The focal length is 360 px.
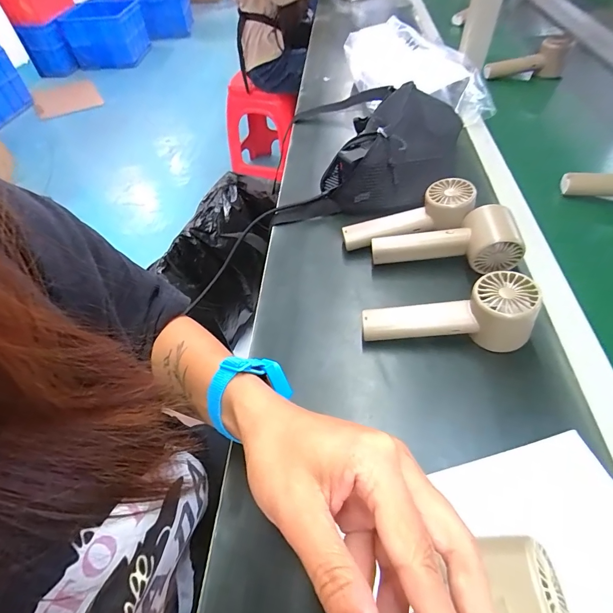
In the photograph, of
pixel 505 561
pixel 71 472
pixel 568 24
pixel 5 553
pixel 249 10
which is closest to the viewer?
pixel 5 553

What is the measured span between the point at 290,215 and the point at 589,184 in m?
0.397

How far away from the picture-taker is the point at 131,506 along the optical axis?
0.197 m

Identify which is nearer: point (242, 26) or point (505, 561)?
point (505, 561)

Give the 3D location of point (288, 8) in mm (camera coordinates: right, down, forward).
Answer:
(-58, -940, 1128)

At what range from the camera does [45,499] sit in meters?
0.164

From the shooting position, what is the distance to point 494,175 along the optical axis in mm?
560

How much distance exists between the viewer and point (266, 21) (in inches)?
48.38

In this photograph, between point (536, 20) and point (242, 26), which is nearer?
point (536, 20)

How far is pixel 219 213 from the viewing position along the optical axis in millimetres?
773

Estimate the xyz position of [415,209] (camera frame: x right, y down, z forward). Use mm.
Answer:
(135, -120, 441)

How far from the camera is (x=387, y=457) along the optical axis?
0.506ft

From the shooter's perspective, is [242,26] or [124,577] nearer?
[124,577]

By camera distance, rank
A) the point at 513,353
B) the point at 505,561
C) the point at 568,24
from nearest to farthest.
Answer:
the point at 505,561 → the point at 513,353 → the point at 568,24

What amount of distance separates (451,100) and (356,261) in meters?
0.371

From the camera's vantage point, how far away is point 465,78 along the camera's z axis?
2.011 feet

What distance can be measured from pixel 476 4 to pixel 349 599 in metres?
1.197

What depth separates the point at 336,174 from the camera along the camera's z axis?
1.613 ft

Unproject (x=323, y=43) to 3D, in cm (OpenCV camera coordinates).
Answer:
(4.9, -74.7, 101.6)

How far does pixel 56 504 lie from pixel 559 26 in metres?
1.423

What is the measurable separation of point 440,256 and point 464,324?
10.5 cm

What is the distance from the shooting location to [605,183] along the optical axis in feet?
1.505

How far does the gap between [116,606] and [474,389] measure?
310mm
